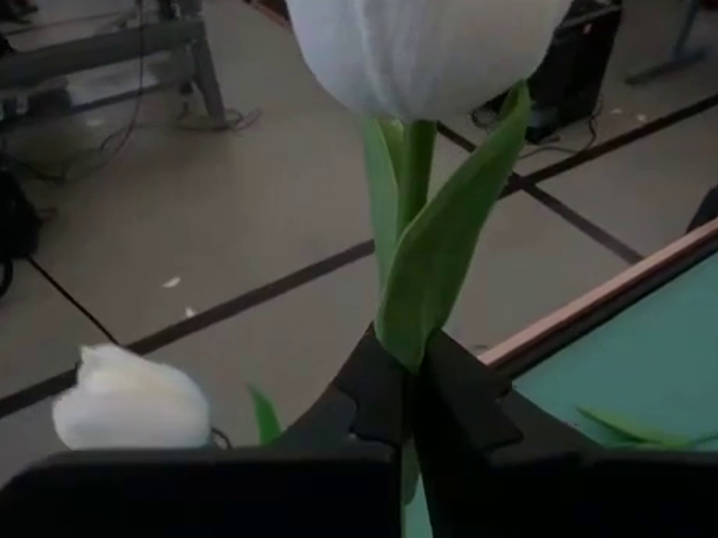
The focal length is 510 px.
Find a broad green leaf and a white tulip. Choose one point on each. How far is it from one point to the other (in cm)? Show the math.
Broad green leaf: at (436, 244), depth ~ 8.6 cm
White tulip: at (419, 44), depth ~ 7.3 cm
Difference across the image ~ 2.9 cm
Depth difference = 8.6 - 7.3 = 1.3 cm
Distance = sqrt(difference across the image**2 + depth difference**2) = sqrt(2.9**2 + 1.3**2) = 3.2 cm
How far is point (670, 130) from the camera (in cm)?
262.8
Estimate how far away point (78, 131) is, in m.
2.716
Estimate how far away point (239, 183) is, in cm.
236.0
